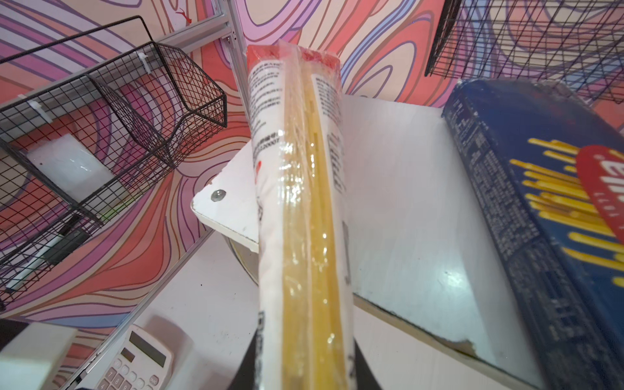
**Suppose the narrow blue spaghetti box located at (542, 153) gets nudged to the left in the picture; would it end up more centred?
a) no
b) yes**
b

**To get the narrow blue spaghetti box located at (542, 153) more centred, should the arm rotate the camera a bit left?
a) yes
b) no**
b

